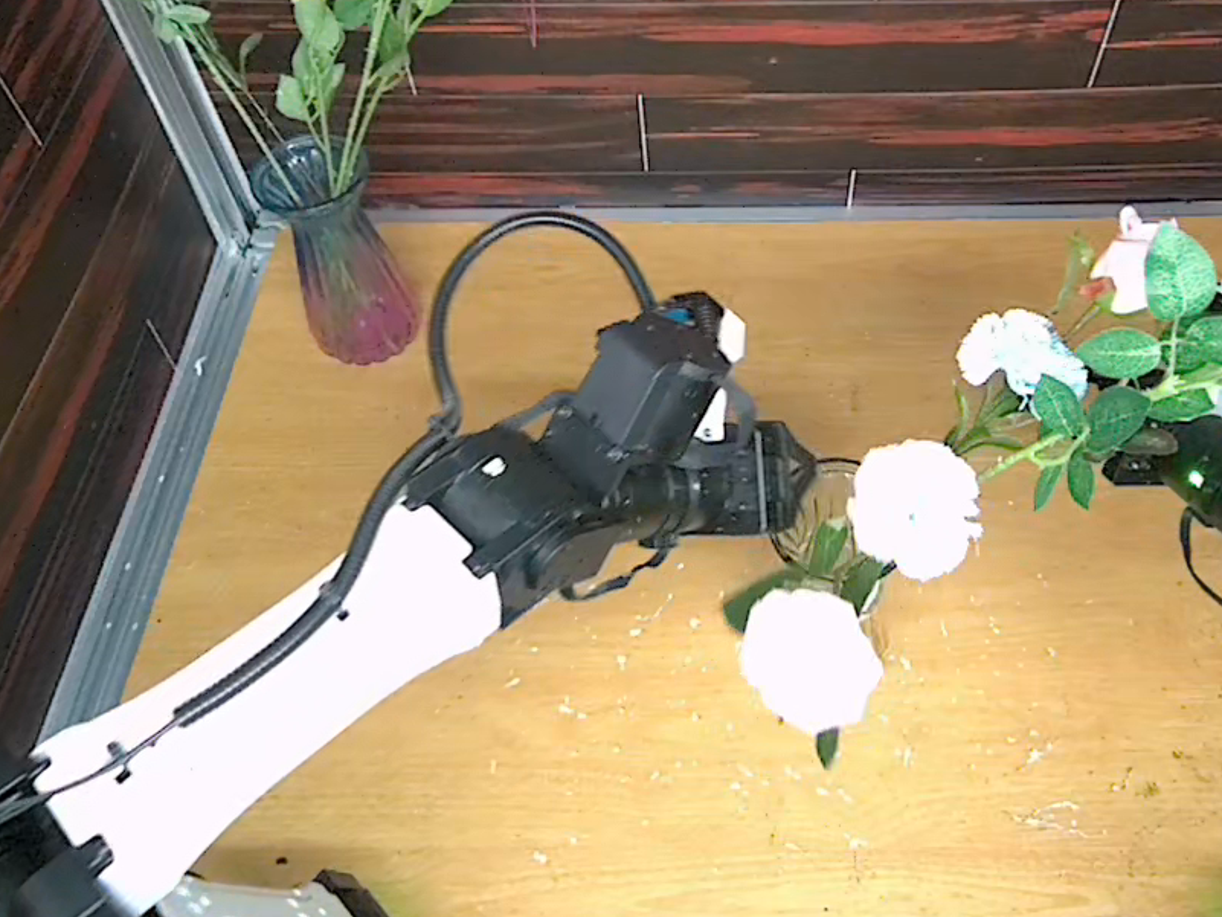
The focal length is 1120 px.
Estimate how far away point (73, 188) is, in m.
0.955
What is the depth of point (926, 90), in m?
1.088
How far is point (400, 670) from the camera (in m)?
0.487
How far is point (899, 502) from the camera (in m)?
0.622
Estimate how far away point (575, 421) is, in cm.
56.4
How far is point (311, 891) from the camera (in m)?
0.645
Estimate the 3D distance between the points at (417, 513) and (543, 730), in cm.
43.6
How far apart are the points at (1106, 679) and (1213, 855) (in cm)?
14.1
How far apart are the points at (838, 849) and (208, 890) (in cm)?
44.8
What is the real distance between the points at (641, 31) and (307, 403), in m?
0.488
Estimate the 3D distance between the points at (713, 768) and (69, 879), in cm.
53.9
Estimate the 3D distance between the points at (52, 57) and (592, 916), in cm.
80.6
